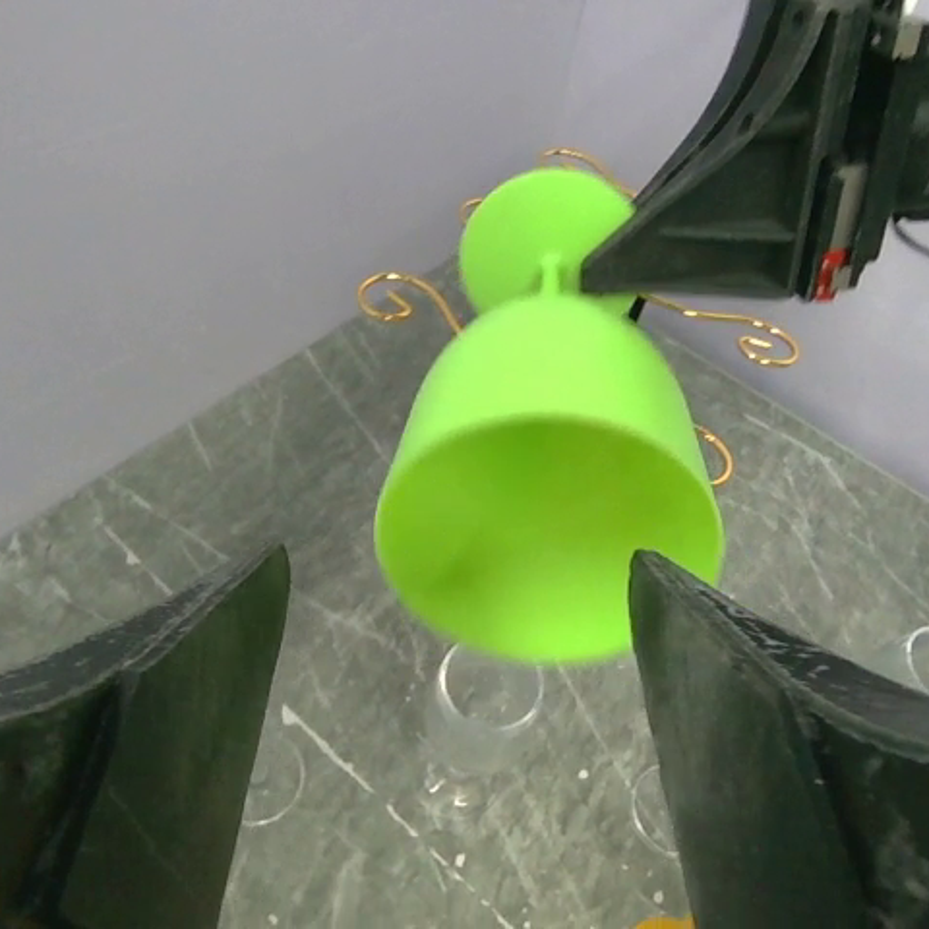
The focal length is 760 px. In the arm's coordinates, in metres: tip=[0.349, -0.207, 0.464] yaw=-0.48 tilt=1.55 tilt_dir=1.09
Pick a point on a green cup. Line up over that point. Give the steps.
Green cup: at (550, 459)
Where the gripper would land: (398, 924)
Gap right in the picture: about 0.024 m
Gap up in the picture: about 0.050 m
Picture right, in the arm's axes = (cos(yaw), sin(yaw)) = (cos(-0.48), sin(-0.48)) = (0.887, -0.462)
Picture up, in the arm's axes = (-sin(yaw), cos(yaw)) = (0.462, 0.887)
Move = gap right * picture right + gap up * picture up = 0.024 * (0.887, -0.462) + 0.050 * (0.462, 0.887) = (0.044, 0.033) m
Target = tip + move = (0.349, -0.207) + (0.044, 0.033) = (0.393, -0.174) m
Distance to move = sqrt(0.044^2 + 0.033^2) = 0.055 m
Lined up to begin with (within 0.02 m)? 0.055 >= 0.02, so no
